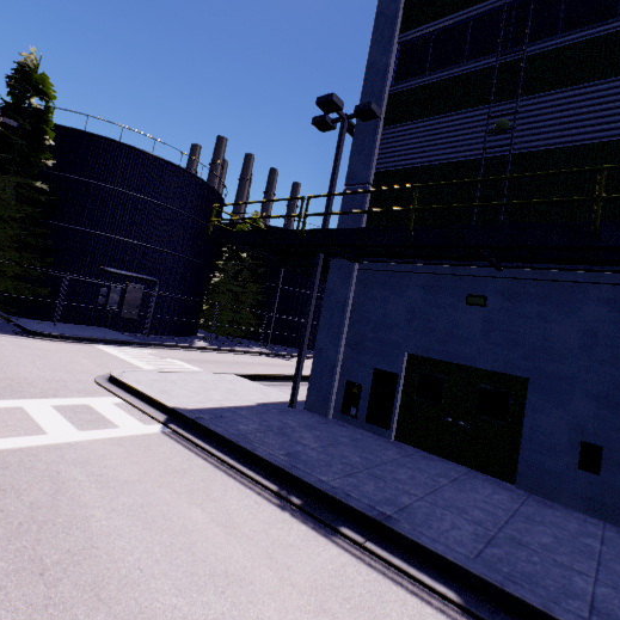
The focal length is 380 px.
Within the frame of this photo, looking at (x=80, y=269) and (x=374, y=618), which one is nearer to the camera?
(x=374, y=618)

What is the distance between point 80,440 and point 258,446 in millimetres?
3424

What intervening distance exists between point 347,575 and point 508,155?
984 centimetres

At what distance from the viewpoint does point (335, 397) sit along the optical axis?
1197cm

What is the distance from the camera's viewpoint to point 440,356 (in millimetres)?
10175

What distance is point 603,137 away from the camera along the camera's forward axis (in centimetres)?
855

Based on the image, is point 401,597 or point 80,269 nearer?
point 401,597

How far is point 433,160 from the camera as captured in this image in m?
11.0

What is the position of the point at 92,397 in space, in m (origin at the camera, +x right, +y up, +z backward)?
(-5.80, -2.29, -10.16)

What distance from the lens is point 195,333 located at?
32678 millimetres

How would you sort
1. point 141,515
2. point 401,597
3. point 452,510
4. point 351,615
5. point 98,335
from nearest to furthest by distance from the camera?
point 351,615
point 401,597
point 141,515
point 452,510
point 98,335

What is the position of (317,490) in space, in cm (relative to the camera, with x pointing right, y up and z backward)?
(11, -304, -671)

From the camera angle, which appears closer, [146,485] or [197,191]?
[146,485]

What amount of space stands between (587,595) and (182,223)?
2786cm

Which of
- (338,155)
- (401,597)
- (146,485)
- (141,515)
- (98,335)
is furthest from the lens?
(98,335)

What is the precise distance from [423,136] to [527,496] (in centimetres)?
962

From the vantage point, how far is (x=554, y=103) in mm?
9231

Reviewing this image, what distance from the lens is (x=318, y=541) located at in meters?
5.60

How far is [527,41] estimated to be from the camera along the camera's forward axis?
9.62 metres

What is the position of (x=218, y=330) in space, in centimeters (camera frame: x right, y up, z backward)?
(-792, -165, -3263)

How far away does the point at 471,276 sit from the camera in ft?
32.6

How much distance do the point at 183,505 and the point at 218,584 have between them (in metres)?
1.68

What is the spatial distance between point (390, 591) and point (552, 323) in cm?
668
